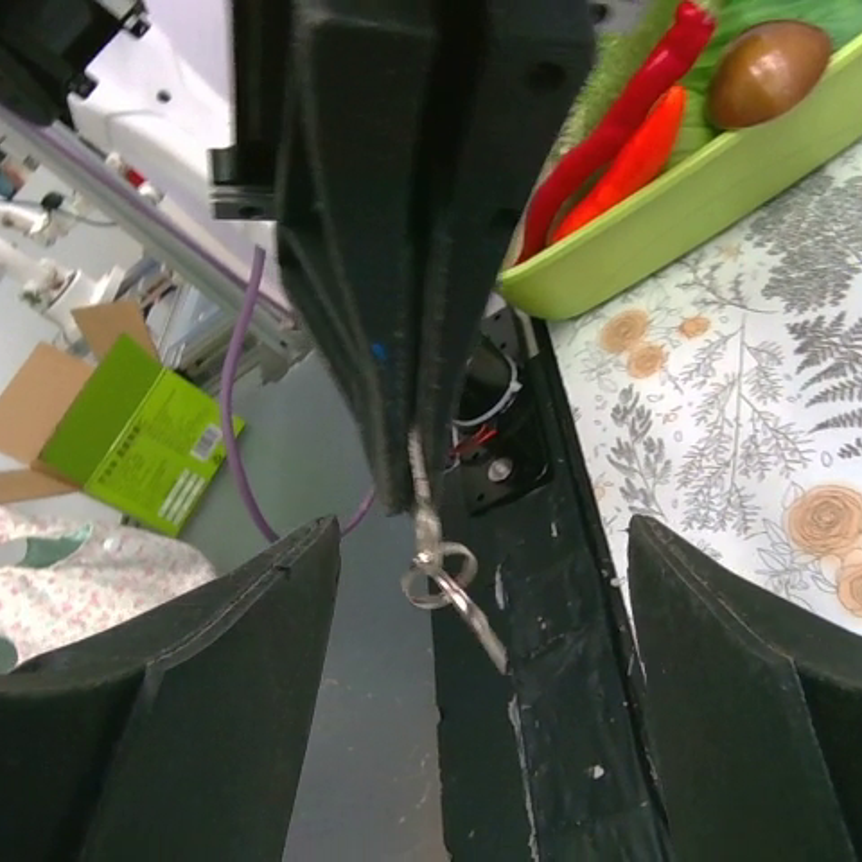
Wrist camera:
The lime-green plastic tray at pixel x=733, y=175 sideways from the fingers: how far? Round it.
Right by 6 inches

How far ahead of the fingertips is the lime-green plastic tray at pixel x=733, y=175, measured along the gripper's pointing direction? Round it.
14 inches

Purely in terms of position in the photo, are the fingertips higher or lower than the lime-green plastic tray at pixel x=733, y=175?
Lower

